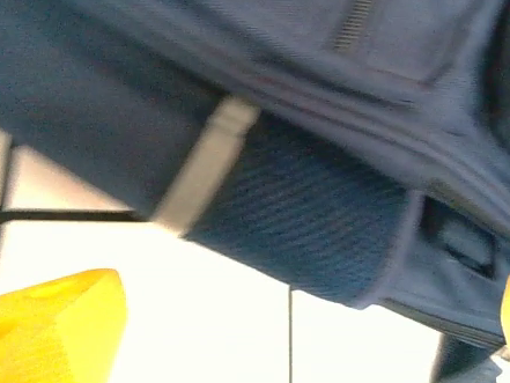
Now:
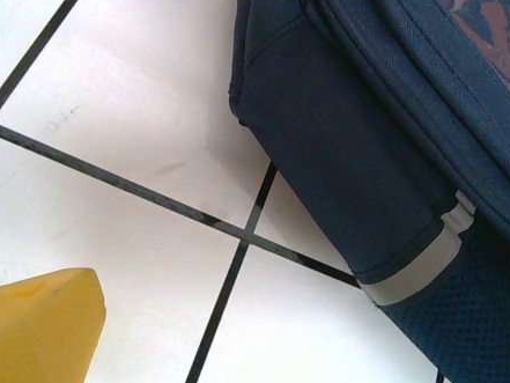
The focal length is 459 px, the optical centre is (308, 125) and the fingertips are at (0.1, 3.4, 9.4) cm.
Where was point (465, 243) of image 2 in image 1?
[249, 139]
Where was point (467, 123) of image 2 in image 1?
out of view
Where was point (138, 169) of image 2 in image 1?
out of view
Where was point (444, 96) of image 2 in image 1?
out of view
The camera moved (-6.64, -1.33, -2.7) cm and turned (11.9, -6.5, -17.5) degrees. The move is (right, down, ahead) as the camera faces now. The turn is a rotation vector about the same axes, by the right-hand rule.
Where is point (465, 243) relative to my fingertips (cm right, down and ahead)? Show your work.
In image 1: (249, 139)
Lens distortion: small
With the camera's turn undone = (249, 139) rotated by (-11.9, 6.5, 17.5) degrees = (284, 223)
Shift in x = 284 - 465 = -181 px
Pixels from centre = 284 - 308 = -24 px
Depth = (focal length * move right - pixels from centre * move ahead) / shift = (459 * (-6.64) - (-24) * (-2.7)) / (-181) = (-3047.76 - 64.8) / (-181) = -3112.56 / (-181) = 17.2 cm
Right of the camera = (x - centre x) * depth / focal length = (465 - 308) * 17.2 / 459 = 5.9 cm
Down from the camera = (y - centre y) * depth / focal length = (243 - 125) * 17.2 / 459 = 4.4 cm
Offset = (right, down, depth) - fingertips = (5.9, 4.4, 17.2) - (0.1, 3.4, 9.4) = (5.8, 1.0, 7.8) cm
Would closing now pinch that exact spot? no
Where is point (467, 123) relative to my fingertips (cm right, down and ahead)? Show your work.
In image 1: out of view, so can't triangulate
Depth ≈ 16.2 cm
Right of the camera = (x - centre x) * depth / focal length = (467 - 308) * 16.2 / 459 = 5.6 cm
Down from the camera = (y - centre y) * depth / focal length = (123 - 125) * 16.2 / 459 = -0.1 cm
Offset = (right, down, depth) - fingertips = (5.6, -0.1, 16.2) - (0.1, 3.4, 9.4) = (5.5, -3.5, 6.8) cm
Would closing now pinch that exact spot? no
